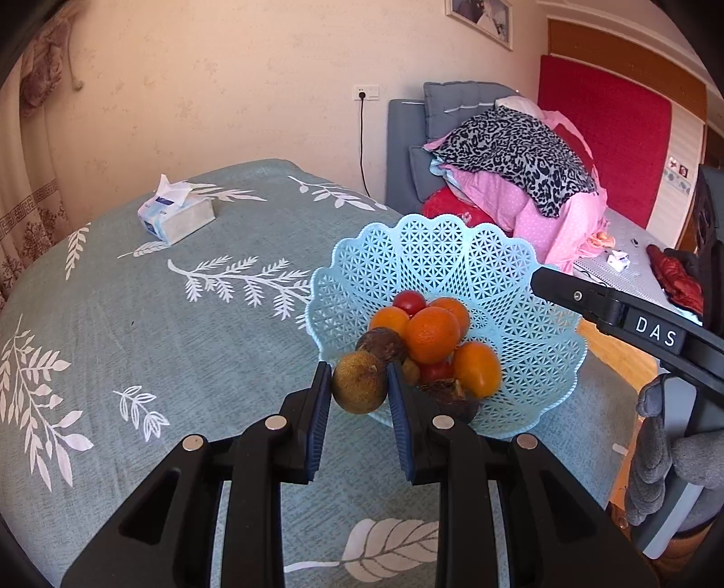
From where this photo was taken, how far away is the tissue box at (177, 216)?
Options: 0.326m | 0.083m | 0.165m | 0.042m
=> 0.326m
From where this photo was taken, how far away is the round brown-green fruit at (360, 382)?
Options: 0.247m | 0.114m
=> 0.114m
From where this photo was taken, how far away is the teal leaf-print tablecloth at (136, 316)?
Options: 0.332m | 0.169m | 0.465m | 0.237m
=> 0.237m
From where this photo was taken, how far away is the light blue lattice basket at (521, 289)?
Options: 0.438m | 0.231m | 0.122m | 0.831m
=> 0.231m
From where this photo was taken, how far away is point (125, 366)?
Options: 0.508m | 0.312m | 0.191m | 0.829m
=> 0.191m
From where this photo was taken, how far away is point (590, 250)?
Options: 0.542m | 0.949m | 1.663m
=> 0.949m
